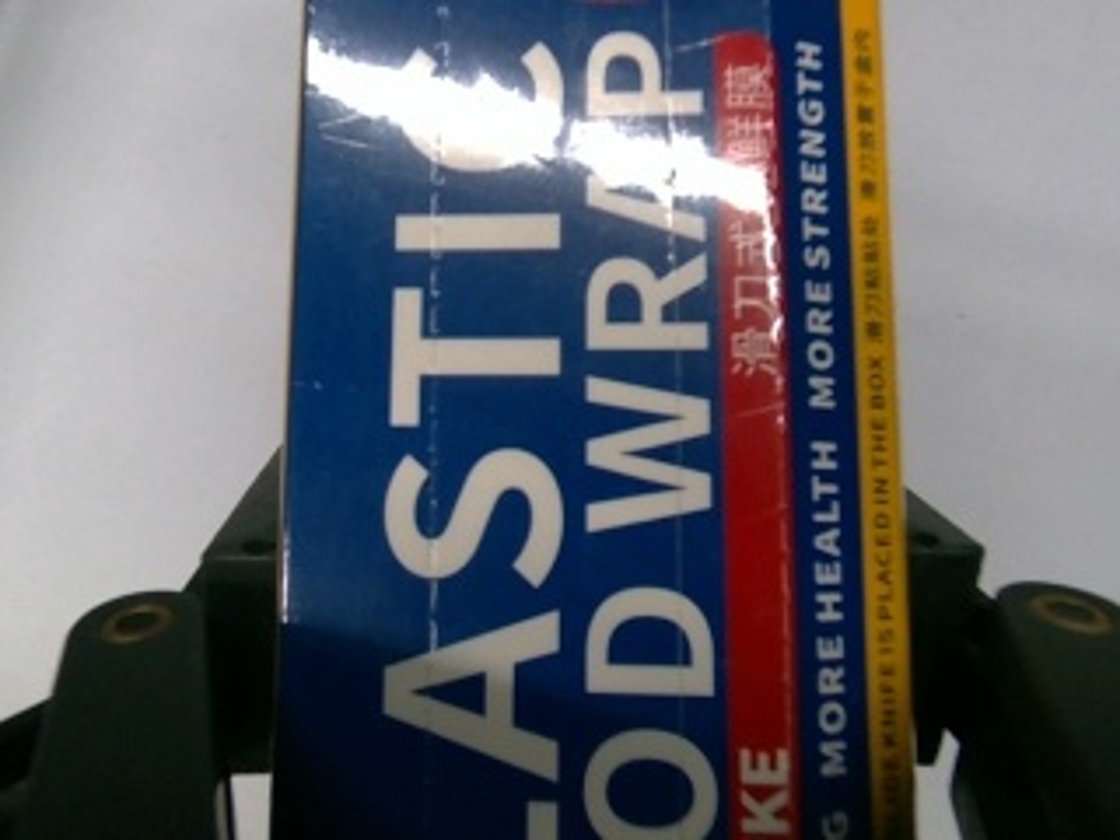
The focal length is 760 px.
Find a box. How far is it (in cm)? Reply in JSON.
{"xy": [540, 421], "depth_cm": 7.2}
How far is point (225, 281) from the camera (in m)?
0.227
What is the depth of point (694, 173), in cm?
7.3
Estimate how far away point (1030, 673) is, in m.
0.063
